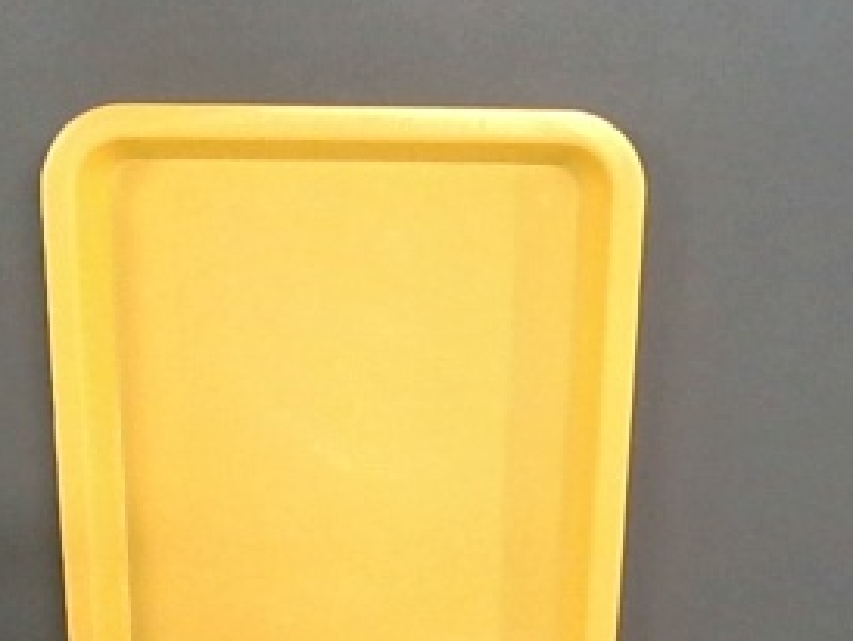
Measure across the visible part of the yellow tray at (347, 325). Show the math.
Real size ≈ 26.5 cm
Edges: (57, 451), (627, 451)
Size in pixels = 627 - 57 = 570 px
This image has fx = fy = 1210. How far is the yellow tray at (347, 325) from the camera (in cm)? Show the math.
Distance = focal length * real size / size in pixels = 1210 * 26.5 / 570 = 56.3 cm
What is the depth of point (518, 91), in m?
0.55
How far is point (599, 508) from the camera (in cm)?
57.9
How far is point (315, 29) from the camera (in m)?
0.54
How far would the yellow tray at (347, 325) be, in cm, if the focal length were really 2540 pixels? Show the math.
Distance = focal length * real size / size in pixels = 2540 * 26.5 / 570 = 118.1 cm
